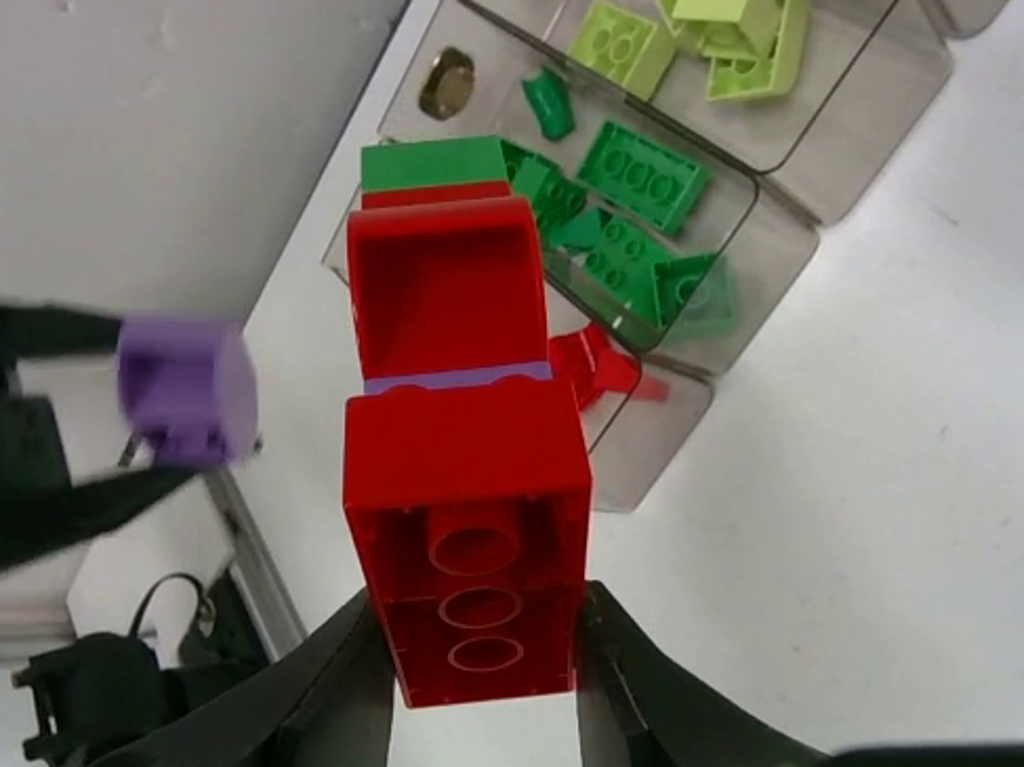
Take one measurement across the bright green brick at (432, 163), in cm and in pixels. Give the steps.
Actual size: about 2.7 cm
Opposite edges: (363, 169), (503, 157)
Size in the image = sqrt((503 - 363)^2 + (169 - 157)^2) = 141 px
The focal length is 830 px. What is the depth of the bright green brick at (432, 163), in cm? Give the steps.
Distance from the camera = focal length * actual size / size in the image = 830 * 2.7 / 141 = 15.9 cm
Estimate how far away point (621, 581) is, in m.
0.40
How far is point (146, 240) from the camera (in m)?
0.66
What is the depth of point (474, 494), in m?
0.11
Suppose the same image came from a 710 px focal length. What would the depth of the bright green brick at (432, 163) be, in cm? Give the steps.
Distance from the camera = focal length * actual size / size in the image = 710 * 2.7 / 141 = 13.6 cm
